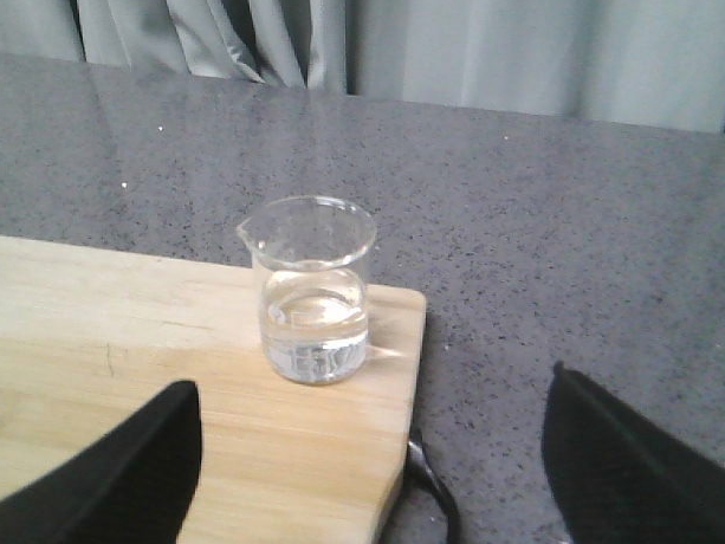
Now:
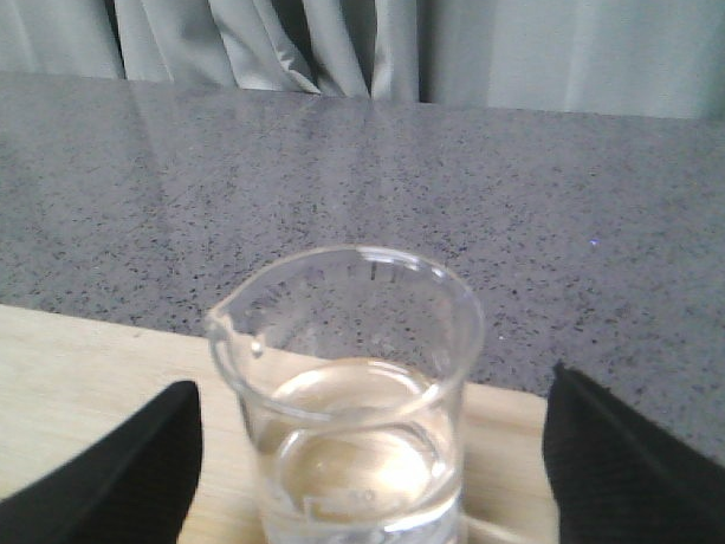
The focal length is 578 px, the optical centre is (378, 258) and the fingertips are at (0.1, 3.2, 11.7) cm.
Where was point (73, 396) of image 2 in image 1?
[126, 295]
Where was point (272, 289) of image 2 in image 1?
[266, 220]
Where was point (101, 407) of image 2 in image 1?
[146, 300]
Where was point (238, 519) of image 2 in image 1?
[250, 352]
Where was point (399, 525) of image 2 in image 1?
[335, 338]
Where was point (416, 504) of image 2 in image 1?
[343, 325]
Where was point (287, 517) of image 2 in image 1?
[282, 325]
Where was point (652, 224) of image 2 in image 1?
[507, 193]
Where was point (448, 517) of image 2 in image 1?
[361, 345]
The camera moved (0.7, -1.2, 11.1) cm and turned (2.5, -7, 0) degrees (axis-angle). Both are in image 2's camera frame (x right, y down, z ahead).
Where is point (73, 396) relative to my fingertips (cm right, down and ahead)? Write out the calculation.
Match in image 1: (126, 295)
Lens distortion: small
Corrected for the turn = (126, 295) rotated by (-2.5, 7, 0) degrees = (205, 318)
Parallax in x = 205 - 73 = 132 px
Pixels from centre = 205 - 378 = -173 px
Depth = (focal length · move right - pixels from centre · move ahead) / parallax = (578 · 0.7 - (-173) · 11.1) / 132 = (404.6 - (-1920.3)) / 132 = 2324.9 / 132 = 17.6 cm
Right of the camera = (x - centre x) · depth / focal length = (73 - 378) · 17.6 / 578 = -9.3 cm
Down from the camera = (y - centre y) · depth / focal length = (396 - 258) · 17.6 / 578 = 4.2 cm
Offset = (right, down, depth) - fingertips = (-9.3, 4.2, 17.6) - (0.1, 3.2, 11.7) = (-9.4, 1.0, 5.9) cm
If I closed now, would that point be between the fingertips? no
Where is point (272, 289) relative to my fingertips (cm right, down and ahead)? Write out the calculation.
Match in image 1: (266, 220)
Lens distortion: small
Corrected for the turn = (266, 220) rotated by (-2.5, 7, 0) degrees = (338, 246)
Parallax in x = 338 - 272 = 66 px
Pixels from centre = 338 - 378 = -40 px
Depth = (focal length · move right - pixels from centre · move ahead) / parallax = (578 · 0.7 - (-40) · 11.1) / 66 = (404.6 - (-444)) / 66 = 848.6 / 66 = 12.9 cm
Right of the camera = (x - centre x) · depth / focal length = (272 - 378) · 12.9 / 578 = -2.4 cm
Down from the camera = (y - centre y) · depth / focal length = (289 - 258) · 12.9 / 578 = 0.7 cm
Offset = (right, down, depth) - fingertips = (-2.4, 0.7, 12.9) - (0.1, 3.2, 11.7) = (-2.5, -2.5, 1.2) cm
If I closed now, would that point be between the fingertips? no
